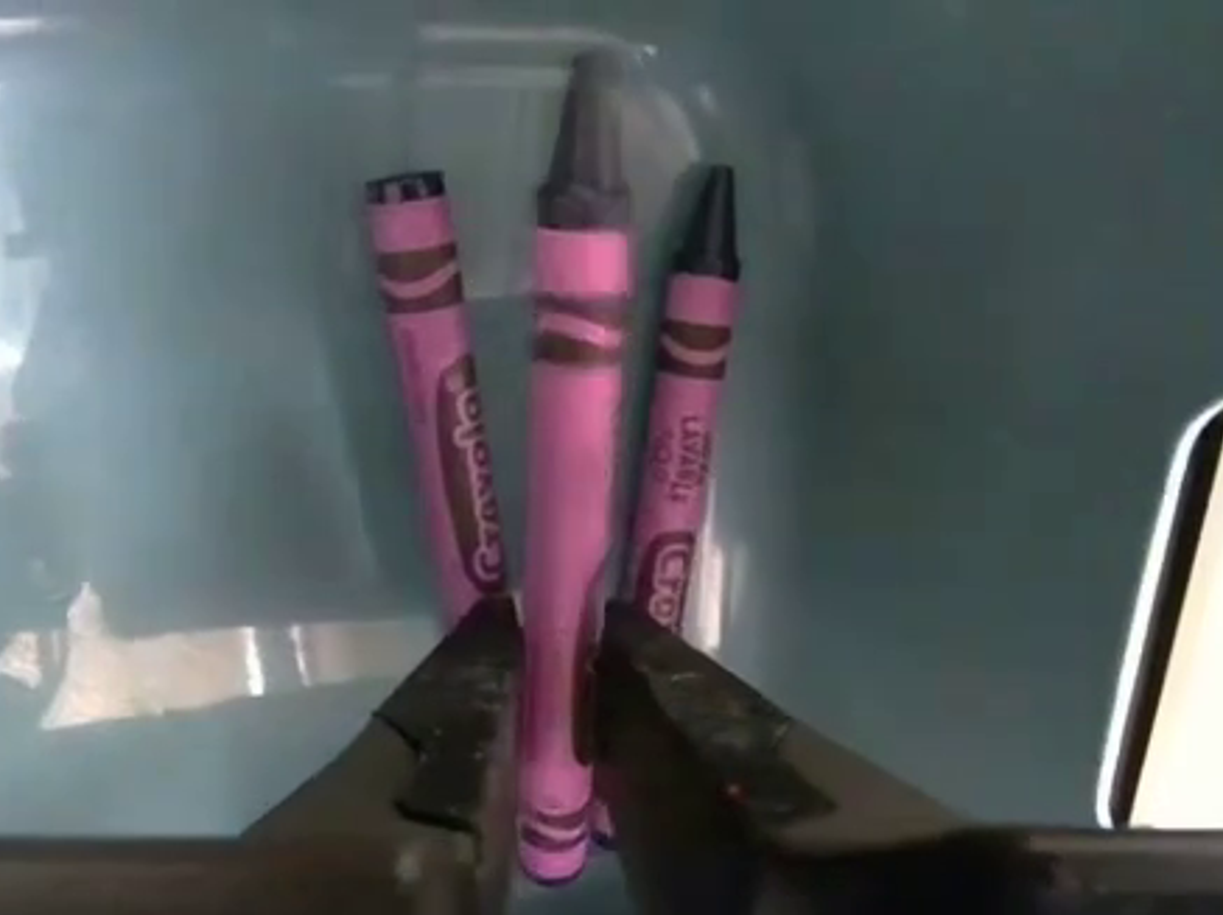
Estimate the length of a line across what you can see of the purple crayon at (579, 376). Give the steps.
Physical size: about 9.1 cm
Edges: (562, 883), (591, 55)
Apparent size = sqrt((591 - 562)^2 + (883 - 55)^2) = 829 px
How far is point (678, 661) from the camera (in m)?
0.088
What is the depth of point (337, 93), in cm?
9.4
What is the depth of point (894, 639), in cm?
11.0
